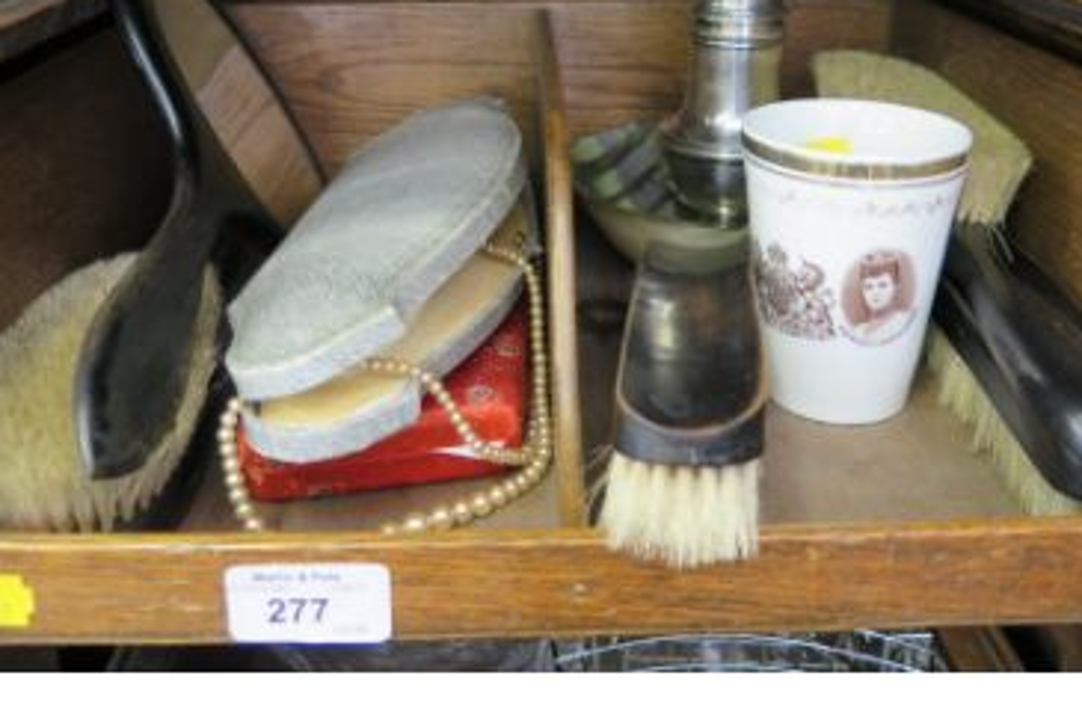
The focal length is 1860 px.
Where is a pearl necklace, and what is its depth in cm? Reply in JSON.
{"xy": [475, 445], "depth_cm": 73.5}
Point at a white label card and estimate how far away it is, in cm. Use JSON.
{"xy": [309, 602], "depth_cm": 66.3}
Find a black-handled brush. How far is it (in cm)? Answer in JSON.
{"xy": [689, 416], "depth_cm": 63.6}
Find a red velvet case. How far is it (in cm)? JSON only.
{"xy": [425, 437], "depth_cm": 73.2}
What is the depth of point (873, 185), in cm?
70.1
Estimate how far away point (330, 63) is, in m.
1.013
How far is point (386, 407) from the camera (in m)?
0.707
